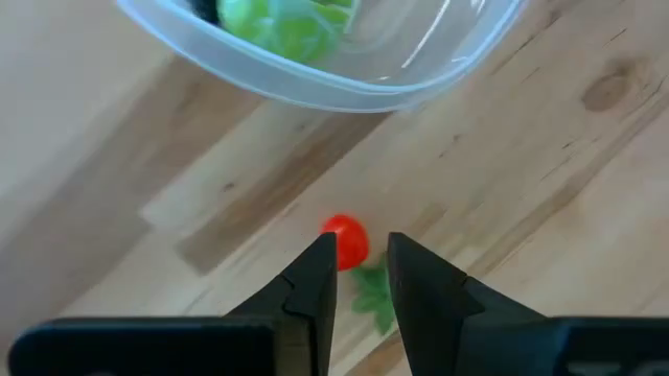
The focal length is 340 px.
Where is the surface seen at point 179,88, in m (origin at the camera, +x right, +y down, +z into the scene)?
(-0.072, -0.047, 0.154)

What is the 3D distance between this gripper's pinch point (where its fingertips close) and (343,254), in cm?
4.9

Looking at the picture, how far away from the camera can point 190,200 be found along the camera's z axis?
16.0 cm

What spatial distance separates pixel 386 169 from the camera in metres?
0.168

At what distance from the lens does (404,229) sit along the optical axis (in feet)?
0.564

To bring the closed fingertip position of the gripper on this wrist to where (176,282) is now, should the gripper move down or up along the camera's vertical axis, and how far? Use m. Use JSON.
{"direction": "down", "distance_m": 0.025}

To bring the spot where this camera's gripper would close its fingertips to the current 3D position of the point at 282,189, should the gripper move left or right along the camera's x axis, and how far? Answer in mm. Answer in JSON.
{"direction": "left", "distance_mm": 36}

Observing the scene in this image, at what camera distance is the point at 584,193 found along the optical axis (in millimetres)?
180

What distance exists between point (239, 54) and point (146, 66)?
7.0cm

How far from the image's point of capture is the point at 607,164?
17.9 centimetres

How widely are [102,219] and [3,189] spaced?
44 mm

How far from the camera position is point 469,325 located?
0.056 m

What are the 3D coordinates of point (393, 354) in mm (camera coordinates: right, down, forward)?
(30, 87, 179)

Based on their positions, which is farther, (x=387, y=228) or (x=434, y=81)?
(x=387, y=228)

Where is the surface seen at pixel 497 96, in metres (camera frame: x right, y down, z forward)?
(0.080, -0.048, 0.169)

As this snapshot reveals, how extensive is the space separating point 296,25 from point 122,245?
0.128 metres

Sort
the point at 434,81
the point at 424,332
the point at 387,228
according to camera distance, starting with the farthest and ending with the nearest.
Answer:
the point at 387,228
the point at 434,81
the point at 424,332

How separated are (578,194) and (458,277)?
148 millimetres

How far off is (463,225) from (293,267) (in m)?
0.123

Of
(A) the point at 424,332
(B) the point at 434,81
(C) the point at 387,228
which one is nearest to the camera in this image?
(A) the point at 424,332

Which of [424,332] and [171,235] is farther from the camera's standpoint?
[171,235]

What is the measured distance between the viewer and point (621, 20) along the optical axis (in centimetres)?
17.1

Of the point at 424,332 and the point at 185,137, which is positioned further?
the point at 185,137

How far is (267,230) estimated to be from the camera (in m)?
0.165

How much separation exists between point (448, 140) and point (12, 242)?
0.212 meters

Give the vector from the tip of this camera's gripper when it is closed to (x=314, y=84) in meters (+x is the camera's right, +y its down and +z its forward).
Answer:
(-0.018, -0.056, 0.006)

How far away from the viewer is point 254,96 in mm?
158
